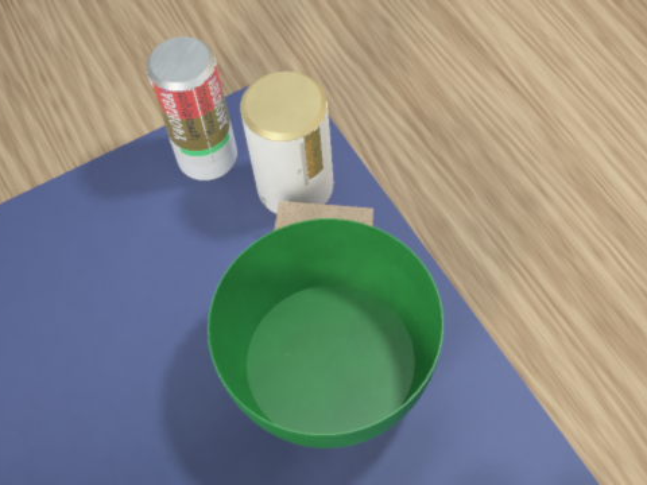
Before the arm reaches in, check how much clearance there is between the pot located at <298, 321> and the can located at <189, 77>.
11.5 centimetres
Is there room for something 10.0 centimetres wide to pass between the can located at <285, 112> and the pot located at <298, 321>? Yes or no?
no
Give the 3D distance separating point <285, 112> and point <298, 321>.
16.8 centimetres
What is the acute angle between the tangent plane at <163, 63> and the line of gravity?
90 degrees
